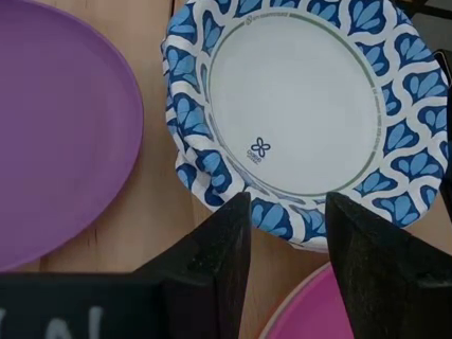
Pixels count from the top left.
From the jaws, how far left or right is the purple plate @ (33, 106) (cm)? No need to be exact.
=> left by 18
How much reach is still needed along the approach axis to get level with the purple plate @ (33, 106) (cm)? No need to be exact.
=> 15
